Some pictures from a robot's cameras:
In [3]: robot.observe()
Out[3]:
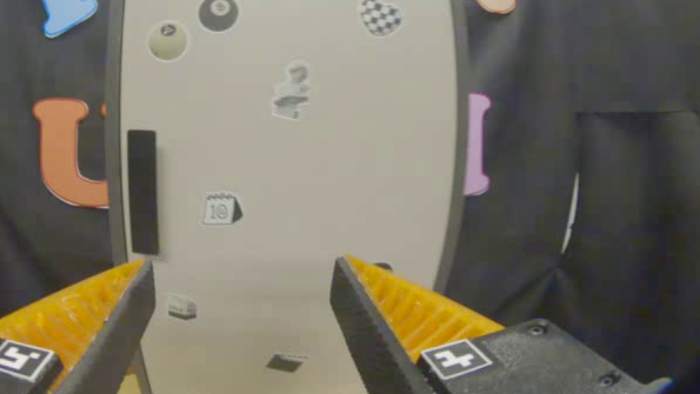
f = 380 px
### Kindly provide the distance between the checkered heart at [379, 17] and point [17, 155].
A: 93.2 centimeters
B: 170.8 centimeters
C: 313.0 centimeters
A

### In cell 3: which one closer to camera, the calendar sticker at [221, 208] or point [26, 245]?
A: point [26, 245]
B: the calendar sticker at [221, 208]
B

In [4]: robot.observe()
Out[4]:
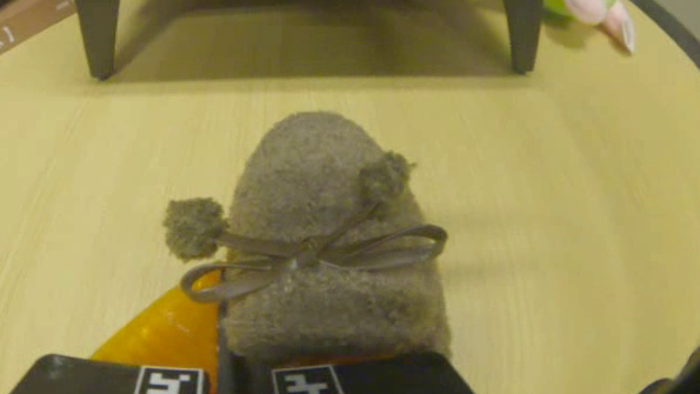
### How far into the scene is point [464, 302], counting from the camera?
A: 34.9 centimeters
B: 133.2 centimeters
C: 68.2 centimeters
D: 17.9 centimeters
D

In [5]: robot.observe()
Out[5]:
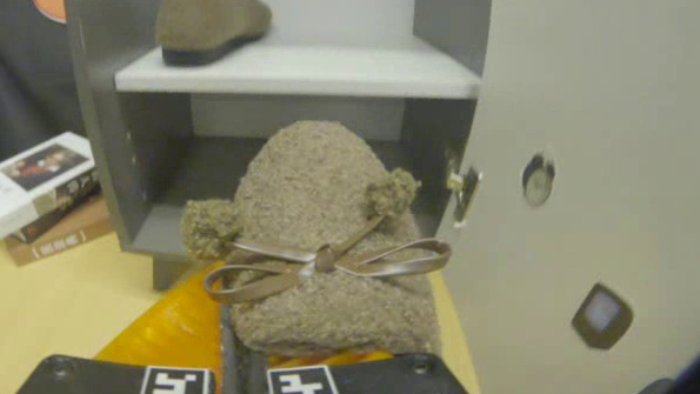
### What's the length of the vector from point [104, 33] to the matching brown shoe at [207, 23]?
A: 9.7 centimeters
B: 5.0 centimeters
A

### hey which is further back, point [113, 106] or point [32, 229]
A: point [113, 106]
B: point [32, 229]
B

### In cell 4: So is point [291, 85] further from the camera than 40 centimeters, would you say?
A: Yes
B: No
B

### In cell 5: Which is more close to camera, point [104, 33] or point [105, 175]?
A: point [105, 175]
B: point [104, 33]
B

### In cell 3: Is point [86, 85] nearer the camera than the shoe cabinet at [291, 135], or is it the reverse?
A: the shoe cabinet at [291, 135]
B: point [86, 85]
A

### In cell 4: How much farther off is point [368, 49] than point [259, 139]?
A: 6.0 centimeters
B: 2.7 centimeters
A

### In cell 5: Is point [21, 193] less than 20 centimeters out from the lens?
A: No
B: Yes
A

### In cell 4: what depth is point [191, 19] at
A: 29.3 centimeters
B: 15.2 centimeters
A

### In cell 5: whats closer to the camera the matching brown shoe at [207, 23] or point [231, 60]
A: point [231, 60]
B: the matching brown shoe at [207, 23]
B

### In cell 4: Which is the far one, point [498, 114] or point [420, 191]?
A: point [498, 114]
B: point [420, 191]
A

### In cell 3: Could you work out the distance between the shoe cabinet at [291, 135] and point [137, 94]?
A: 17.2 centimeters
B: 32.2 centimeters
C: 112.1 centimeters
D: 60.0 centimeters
A

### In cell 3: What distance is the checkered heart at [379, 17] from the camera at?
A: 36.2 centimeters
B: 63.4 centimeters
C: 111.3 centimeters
A

